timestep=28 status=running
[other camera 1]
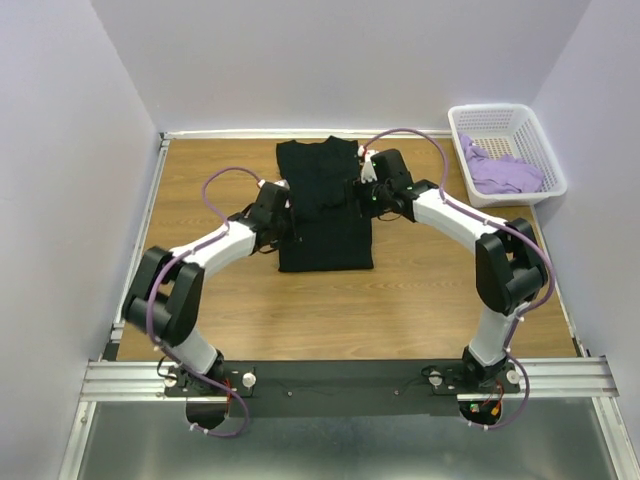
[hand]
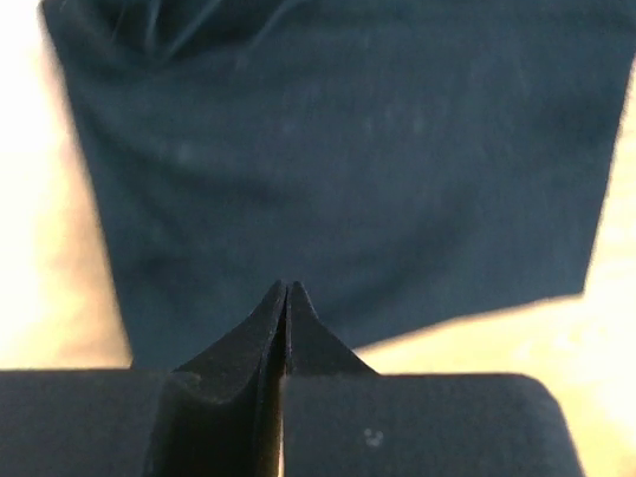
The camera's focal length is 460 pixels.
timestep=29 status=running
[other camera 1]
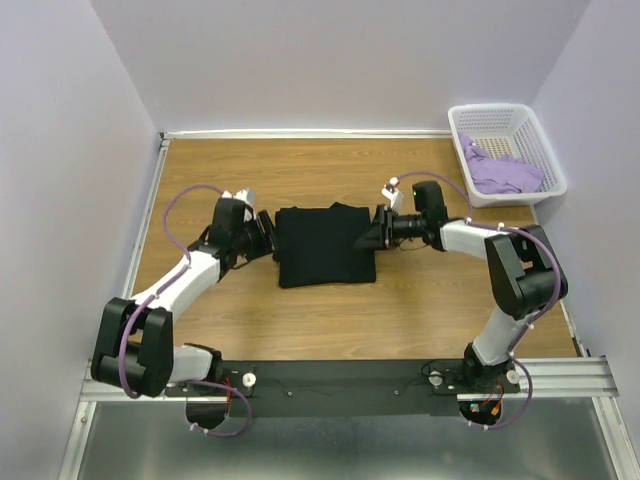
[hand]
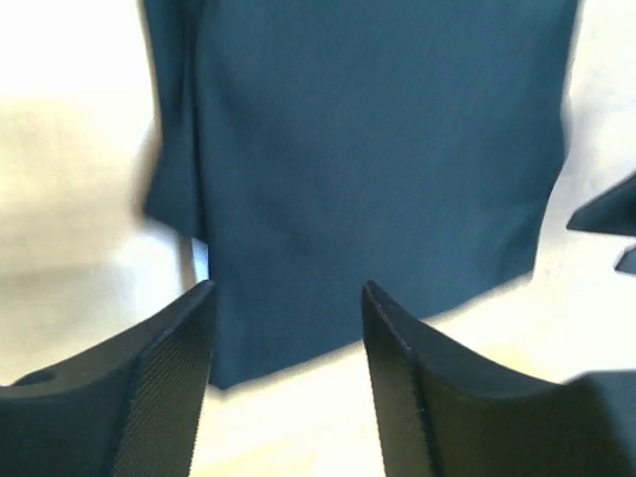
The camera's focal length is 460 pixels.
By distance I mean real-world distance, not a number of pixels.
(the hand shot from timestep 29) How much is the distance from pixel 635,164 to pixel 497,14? 0.298 metres
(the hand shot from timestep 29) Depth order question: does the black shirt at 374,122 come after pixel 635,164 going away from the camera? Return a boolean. false
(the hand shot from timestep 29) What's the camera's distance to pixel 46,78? 0.160 metres
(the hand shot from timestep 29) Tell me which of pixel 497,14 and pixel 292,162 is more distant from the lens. pixel 497,14
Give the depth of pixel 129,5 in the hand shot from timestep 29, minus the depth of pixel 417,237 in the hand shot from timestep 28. -0.061 metres
